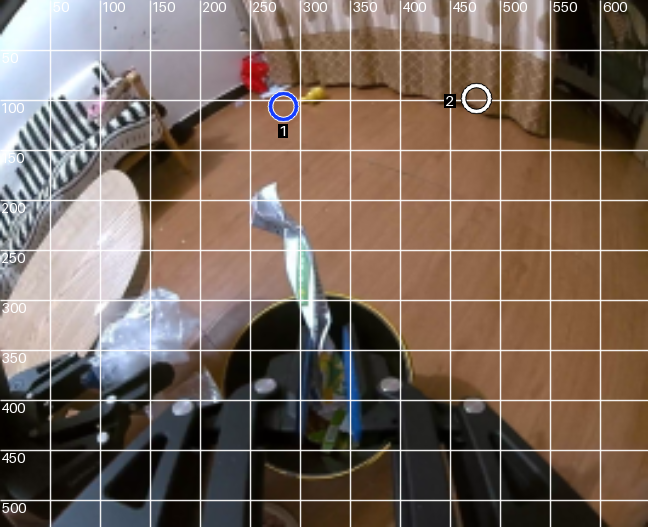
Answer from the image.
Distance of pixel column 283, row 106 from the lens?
Depth: 58.6 inches.

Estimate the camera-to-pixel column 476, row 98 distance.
40.2 inches, roughly.

